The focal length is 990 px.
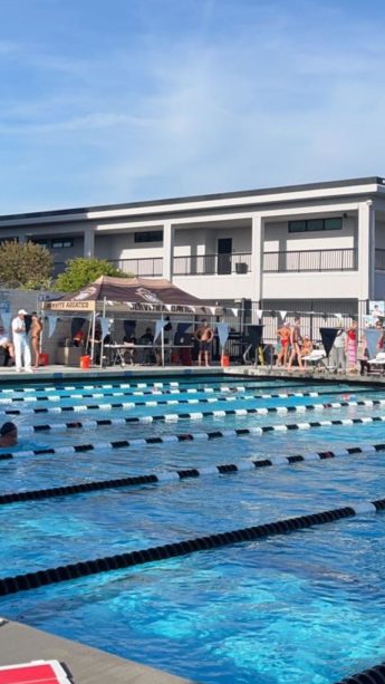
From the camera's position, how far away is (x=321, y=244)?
39.8 m

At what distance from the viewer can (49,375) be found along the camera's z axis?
23634 millimetres

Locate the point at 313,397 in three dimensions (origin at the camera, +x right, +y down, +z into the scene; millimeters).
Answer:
(2593, 1186, 21512)

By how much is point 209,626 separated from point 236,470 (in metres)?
5.20

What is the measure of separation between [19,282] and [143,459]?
2825 cm

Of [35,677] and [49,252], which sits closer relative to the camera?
[35,677]

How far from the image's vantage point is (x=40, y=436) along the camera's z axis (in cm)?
1392

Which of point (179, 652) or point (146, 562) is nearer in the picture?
point (179, 652)

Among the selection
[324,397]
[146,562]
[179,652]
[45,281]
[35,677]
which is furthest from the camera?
[45,281]

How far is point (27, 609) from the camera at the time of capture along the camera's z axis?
6.05 m

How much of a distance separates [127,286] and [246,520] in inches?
771

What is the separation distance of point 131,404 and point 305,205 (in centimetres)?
2109

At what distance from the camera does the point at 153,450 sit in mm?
12892

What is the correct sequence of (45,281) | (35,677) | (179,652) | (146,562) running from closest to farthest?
1. (35,677)
2. (179,652)
3. (146,562)
4. (45,281)

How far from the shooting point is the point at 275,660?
5587 mm

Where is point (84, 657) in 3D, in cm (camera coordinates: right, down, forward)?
(-45, 130, 423)

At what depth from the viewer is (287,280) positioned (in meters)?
38.9

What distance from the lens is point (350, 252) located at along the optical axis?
125ft

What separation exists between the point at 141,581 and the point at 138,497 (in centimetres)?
294

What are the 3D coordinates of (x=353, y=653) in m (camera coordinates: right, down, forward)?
(0.89, 1.72, 5.66)

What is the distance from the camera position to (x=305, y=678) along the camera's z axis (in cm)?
534

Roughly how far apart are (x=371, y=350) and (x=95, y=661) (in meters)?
23.0

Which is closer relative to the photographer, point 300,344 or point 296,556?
point 296,556
